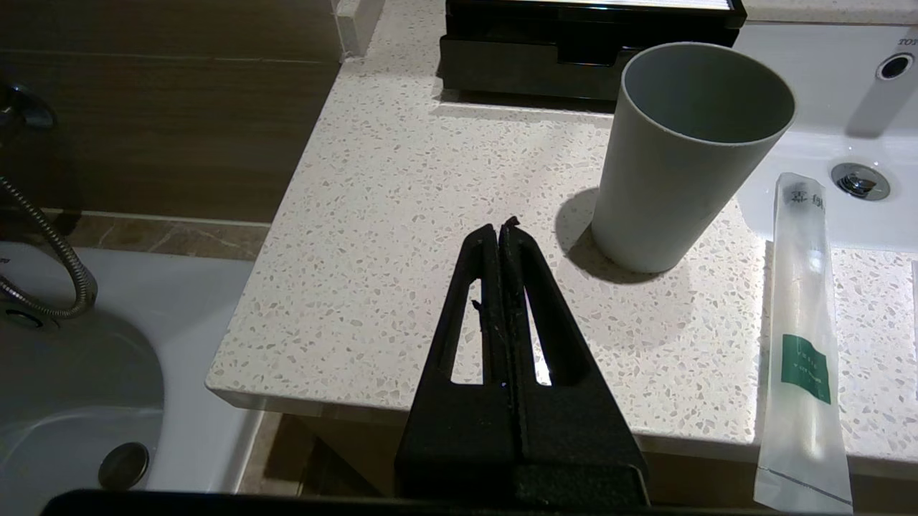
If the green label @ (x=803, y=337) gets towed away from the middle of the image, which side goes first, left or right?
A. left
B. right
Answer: B.
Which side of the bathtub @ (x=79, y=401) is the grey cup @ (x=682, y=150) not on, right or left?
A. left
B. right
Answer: A.
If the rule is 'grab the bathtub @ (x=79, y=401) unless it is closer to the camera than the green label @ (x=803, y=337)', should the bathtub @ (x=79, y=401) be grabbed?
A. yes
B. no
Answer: A.
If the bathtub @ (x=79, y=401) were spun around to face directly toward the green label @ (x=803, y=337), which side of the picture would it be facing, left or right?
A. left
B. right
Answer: B.
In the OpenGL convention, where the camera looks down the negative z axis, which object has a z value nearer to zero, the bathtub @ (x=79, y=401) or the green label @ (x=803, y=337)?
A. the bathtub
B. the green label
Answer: B.
